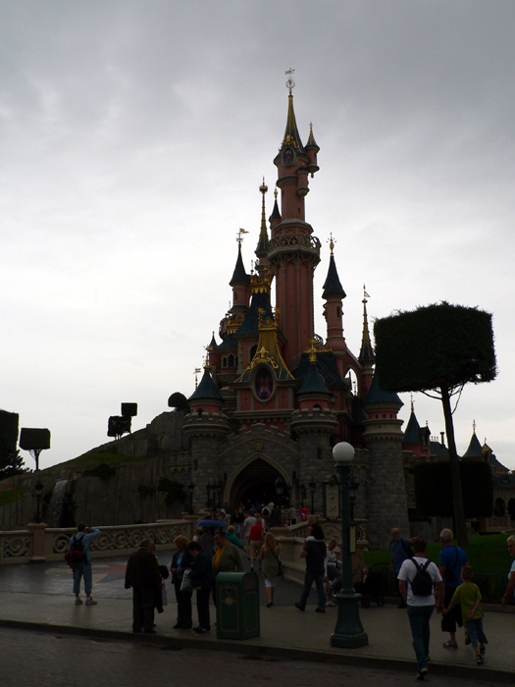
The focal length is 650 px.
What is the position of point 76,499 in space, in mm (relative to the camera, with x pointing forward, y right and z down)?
(47469, -13152, 11268)

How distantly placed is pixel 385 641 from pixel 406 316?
20.7 meters

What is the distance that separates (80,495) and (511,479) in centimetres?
4475

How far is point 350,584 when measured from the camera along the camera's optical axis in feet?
34.6

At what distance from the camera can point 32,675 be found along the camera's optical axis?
8.66m

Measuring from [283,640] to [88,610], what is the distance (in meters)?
5.11

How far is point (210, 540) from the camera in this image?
1513 centimetres

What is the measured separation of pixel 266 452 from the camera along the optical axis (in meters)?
46.5

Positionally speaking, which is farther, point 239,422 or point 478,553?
point 239,422

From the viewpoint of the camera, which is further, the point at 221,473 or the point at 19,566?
the point at 221,473

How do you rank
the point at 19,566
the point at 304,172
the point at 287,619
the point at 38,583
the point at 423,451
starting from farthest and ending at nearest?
1. the point at 423,451
2. the point at 304,172
3. the point at 19,566
4. the point at 38,583
5. the point at 287,619

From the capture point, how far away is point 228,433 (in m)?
49.8

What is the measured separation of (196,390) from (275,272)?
48.7ft

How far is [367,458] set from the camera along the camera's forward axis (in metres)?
48.7

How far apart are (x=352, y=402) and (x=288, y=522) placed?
2669cm

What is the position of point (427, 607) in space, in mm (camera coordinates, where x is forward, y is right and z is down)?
(8609, 2231, 3462)

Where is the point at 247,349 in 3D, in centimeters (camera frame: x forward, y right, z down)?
(5525, -83, 54)

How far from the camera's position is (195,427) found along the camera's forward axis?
47750mm

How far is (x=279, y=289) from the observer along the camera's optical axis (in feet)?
189

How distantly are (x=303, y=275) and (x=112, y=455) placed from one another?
22817 mm

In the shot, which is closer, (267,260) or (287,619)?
(287,619)

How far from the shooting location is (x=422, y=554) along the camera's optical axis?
9.05m

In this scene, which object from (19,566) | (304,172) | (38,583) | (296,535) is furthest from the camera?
(304,172)
